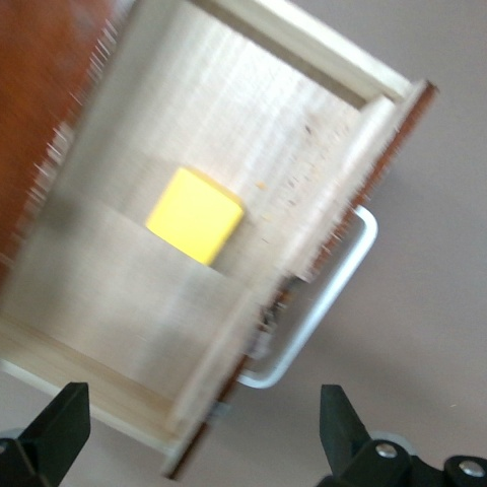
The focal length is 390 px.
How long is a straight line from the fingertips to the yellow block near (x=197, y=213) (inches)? About 5.3 inches.
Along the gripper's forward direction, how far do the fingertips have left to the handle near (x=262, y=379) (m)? About 0.150 meters.
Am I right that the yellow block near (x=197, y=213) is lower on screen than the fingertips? Nope.
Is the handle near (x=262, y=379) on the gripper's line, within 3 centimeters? Nope.
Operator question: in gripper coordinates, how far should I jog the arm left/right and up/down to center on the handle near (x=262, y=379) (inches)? Right 1.4 inches, then down 2.3 inches.
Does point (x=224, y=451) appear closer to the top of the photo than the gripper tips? Nope.
